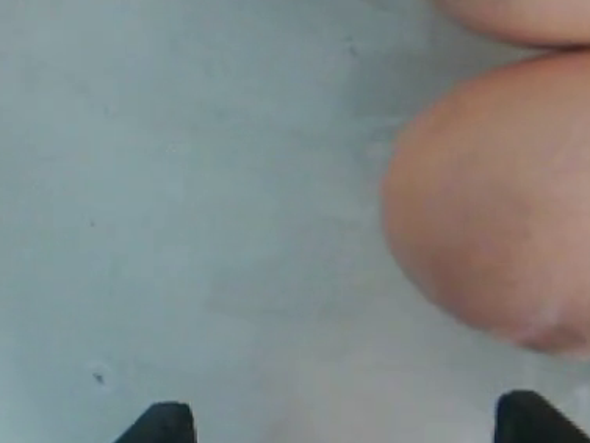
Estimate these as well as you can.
Estimate the distance between the camera and pixel (457, 410).
Answer:
From the lens, pixel (457, 410) is about 15.2 cm away.
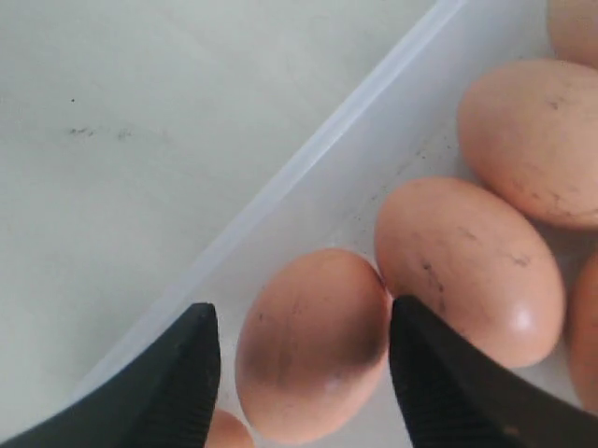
Estimate the distance between the camera and pixel (485, 179).
Answer:
From the lens, pixel (485, 179) is about 13.6 cm away.
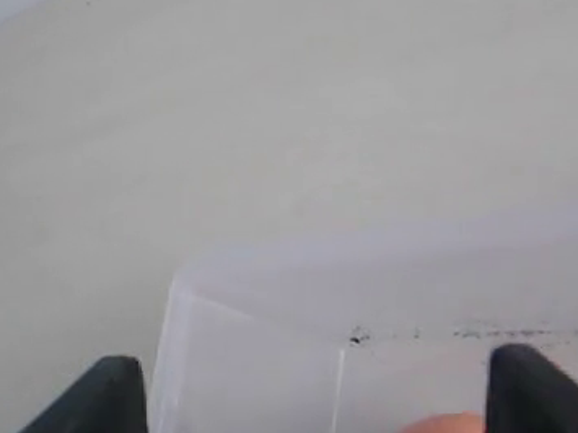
Estimate the distance between the camera and pixel (355, 389).
Answer:
From the lens, pixel (355, 389) is about 23.2 cm away.
